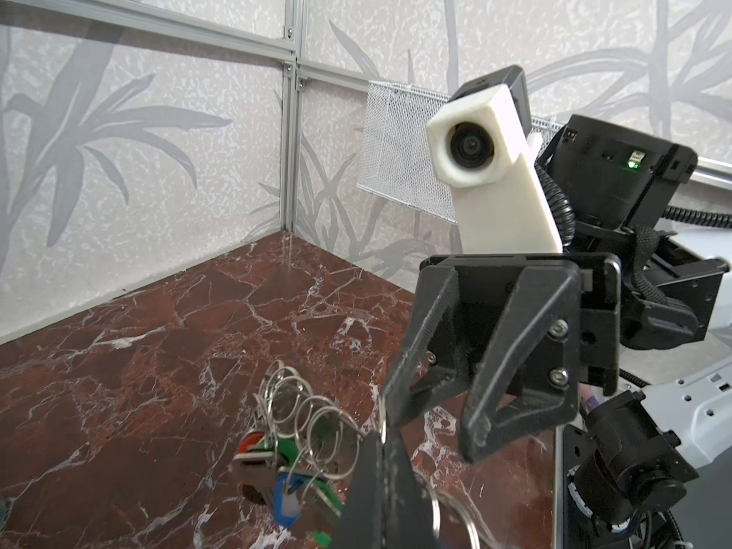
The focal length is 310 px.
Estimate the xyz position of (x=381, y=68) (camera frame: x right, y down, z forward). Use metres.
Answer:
(0.034, -0.394, 0.636)

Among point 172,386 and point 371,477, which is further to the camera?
point 172,386

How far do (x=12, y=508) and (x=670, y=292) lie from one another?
22.64 inches

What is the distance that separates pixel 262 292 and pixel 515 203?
55.4 cm

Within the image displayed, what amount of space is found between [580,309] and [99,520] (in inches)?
17.23

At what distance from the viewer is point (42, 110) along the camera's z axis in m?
0.431

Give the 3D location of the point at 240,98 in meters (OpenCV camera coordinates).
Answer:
(-0.255, -0.339, 0.658)

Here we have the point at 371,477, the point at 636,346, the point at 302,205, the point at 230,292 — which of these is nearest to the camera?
the point at 371,477

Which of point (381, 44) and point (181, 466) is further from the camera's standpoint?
point (381, 44)

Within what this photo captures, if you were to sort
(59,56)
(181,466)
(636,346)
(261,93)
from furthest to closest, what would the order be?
(261,93) → (59,56) → (181,466) → (636,346)

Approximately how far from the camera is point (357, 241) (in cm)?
82.2

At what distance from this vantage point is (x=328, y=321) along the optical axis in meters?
0.589

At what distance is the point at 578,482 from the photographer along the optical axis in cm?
37.0

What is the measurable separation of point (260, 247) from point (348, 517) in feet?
2.425

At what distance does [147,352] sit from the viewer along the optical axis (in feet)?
1.548

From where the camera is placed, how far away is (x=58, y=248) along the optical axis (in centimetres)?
49.7

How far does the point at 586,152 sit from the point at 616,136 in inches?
0.60

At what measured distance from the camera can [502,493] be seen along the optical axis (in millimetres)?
381

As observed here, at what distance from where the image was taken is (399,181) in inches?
26.38

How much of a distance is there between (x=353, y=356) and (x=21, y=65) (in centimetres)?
55.3

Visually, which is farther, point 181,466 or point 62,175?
point 62,175

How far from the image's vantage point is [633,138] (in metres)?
0.162

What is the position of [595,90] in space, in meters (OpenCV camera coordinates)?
(0.369, -0.277, 0.477)
